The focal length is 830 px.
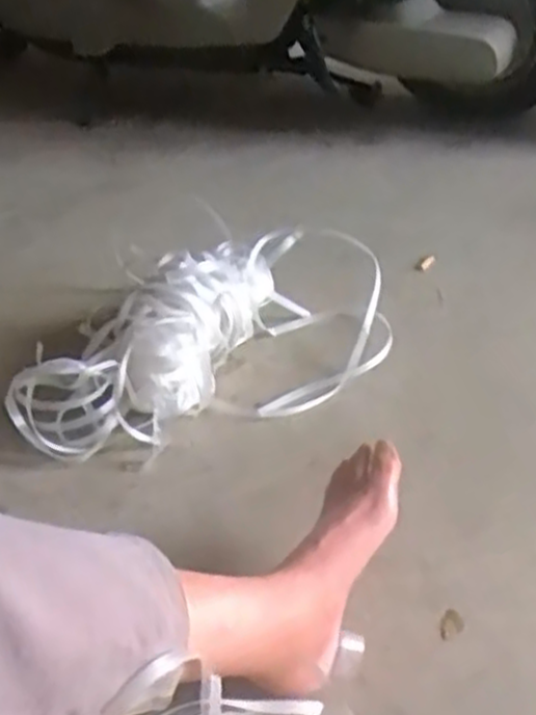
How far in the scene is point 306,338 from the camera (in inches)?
40.05

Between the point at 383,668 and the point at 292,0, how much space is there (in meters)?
1.203

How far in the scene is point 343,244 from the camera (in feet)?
3.717

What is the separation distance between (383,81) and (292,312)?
697 mm

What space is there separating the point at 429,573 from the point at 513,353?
327 mm

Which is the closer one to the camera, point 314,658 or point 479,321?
point 314,658

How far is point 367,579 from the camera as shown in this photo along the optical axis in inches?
27.98

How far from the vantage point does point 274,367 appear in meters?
0.979

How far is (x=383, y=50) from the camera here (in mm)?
1482

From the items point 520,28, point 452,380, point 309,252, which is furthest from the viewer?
point 520,28

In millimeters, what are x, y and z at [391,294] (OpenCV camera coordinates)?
(158, -80, 1057)

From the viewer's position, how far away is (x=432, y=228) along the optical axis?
1.207 meters

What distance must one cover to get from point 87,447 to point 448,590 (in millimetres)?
399

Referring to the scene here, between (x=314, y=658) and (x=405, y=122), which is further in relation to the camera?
(x=405, y=122)

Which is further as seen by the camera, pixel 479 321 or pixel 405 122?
pixel 405 122

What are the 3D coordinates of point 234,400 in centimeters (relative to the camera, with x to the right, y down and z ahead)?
(-3.8, 4.9, 93.8)

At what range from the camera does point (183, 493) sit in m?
0.819

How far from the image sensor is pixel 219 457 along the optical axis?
33.76 inches

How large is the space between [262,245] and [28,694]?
0.667m

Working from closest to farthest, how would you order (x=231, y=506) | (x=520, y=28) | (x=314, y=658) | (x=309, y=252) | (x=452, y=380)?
(x=314, y=658), (x=231, y=506), (x=452, y=380), (x=309, y=252), (x=520, y=28)

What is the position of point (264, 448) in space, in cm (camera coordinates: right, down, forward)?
(-0.4, 9.6, 87.1)

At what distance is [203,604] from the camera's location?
0.543 meters

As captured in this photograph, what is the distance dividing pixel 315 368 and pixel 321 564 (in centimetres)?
37.7
